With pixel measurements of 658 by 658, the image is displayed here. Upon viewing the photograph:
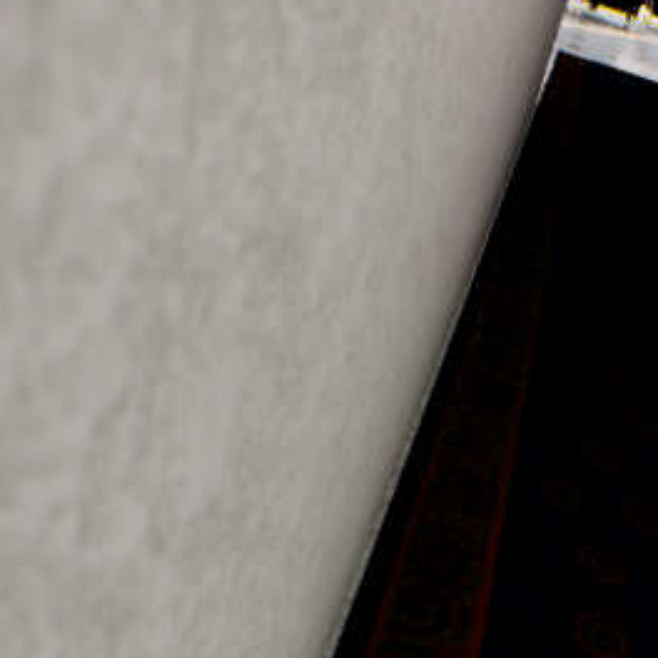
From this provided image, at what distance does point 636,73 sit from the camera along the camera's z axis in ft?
26.4

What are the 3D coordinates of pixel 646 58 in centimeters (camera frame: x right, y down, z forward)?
(351, -288, 918)

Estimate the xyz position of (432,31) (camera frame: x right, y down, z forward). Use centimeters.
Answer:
(7, -18, 54)

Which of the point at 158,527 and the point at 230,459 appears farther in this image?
the point at 230,459

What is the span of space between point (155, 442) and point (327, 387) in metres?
0.28

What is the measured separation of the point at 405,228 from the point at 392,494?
1082 mm

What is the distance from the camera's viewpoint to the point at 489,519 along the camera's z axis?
1.70m

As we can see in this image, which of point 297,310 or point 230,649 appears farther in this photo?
point 230,649

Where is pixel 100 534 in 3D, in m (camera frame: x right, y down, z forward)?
(-0.06, 0.06, 0.22)

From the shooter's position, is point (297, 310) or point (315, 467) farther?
point (315, 467)

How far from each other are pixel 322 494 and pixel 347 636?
0.80 metres

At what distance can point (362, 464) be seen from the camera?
0.92m

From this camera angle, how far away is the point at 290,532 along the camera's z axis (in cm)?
54

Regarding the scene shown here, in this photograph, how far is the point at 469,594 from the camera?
148 centimetres

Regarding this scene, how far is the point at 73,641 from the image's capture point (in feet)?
0.73

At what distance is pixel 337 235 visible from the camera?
1.39 feet

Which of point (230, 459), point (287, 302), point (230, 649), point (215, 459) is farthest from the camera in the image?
point (230, 649)

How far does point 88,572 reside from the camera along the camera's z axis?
22 cm

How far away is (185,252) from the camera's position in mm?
233

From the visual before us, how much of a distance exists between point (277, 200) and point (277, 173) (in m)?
0.01

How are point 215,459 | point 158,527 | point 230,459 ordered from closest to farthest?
point 158,527 < point 215,459 < point 230,459

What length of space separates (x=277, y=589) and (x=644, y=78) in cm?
825

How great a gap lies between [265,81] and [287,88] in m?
0.02
